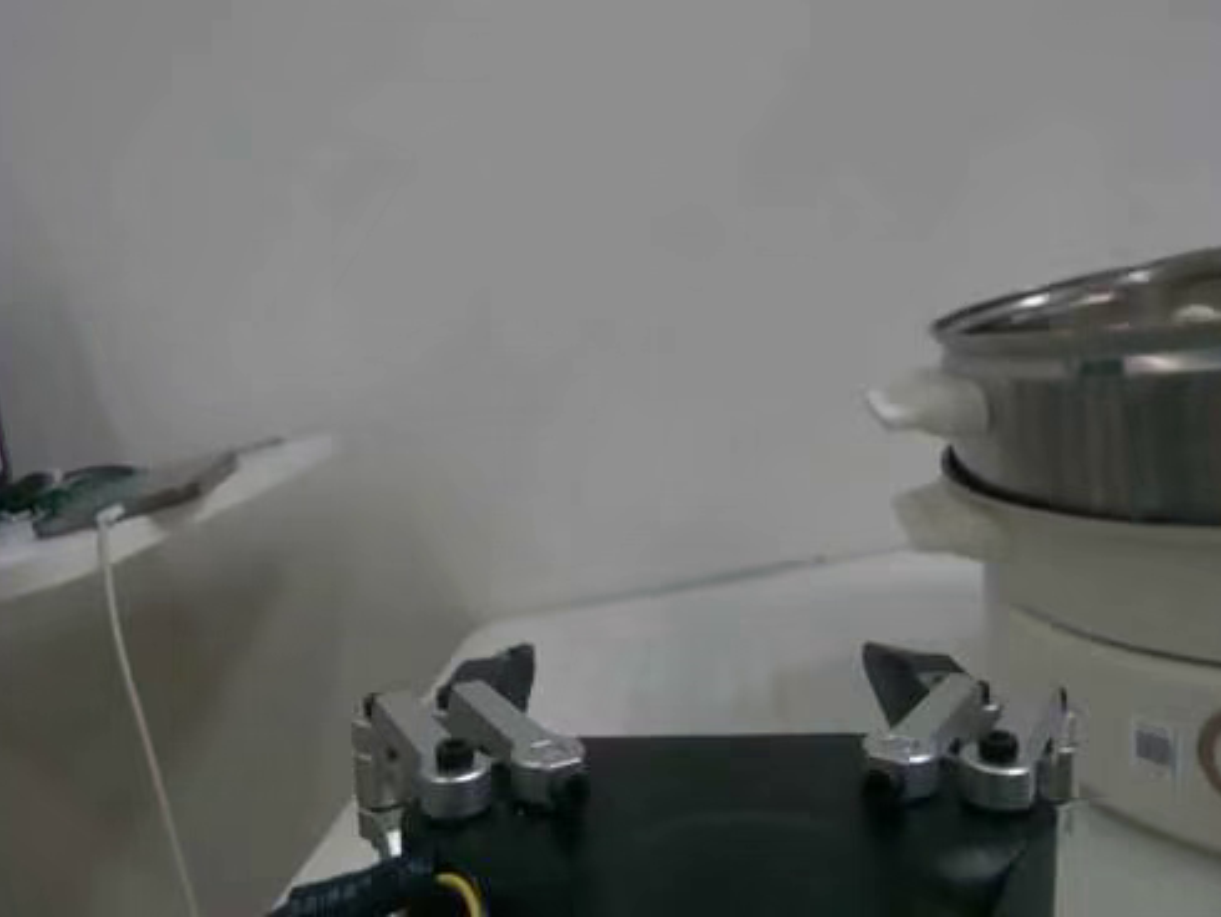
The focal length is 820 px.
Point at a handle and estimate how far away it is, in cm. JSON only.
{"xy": [935, 402], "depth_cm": 36.8}
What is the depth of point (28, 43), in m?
0.713
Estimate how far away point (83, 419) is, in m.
0.786
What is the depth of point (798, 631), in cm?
61.9
